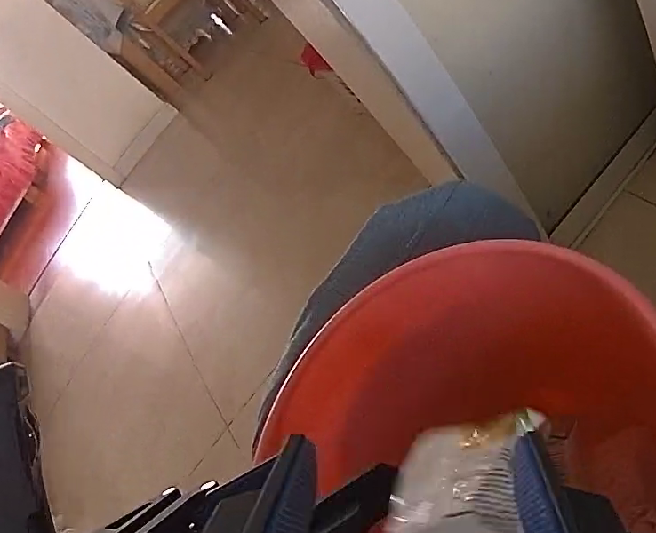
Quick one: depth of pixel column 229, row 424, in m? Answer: 1.106 m
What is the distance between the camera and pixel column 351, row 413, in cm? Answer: 30.9 cm
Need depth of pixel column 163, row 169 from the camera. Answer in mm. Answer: 2109 mm
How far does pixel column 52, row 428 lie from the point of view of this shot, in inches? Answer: 66.1 in
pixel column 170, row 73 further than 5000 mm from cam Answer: No
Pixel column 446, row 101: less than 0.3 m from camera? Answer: No
